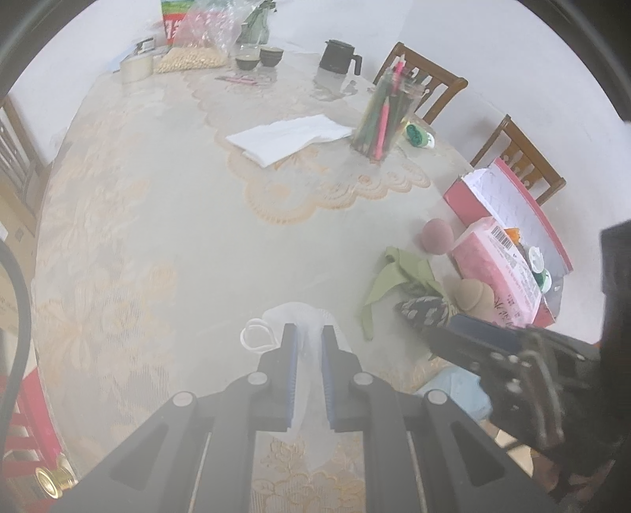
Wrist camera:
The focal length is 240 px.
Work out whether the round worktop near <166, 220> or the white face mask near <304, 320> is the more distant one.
round worktop
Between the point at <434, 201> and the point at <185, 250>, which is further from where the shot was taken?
point at <434, 201>
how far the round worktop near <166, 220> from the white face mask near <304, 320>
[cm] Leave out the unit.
16.4
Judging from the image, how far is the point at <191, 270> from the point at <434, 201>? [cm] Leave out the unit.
33.5
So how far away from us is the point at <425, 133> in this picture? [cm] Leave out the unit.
37.5
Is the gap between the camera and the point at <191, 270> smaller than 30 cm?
yes
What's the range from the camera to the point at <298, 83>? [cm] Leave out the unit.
42.9
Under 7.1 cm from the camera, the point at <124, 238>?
no
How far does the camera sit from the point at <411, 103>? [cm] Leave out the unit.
24.2
